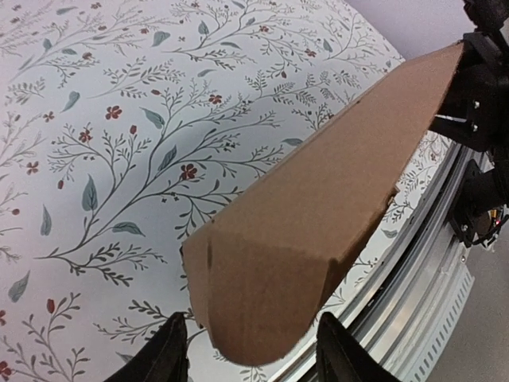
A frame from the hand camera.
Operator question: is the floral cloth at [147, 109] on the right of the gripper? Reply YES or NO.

NO.

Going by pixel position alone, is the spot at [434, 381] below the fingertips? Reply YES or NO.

YES.

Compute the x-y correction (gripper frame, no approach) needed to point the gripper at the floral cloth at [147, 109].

Left 103 mm, up 53 mm.

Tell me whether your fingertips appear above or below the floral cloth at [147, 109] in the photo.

Below.

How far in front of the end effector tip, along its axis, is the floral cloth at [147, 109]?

190 mm.

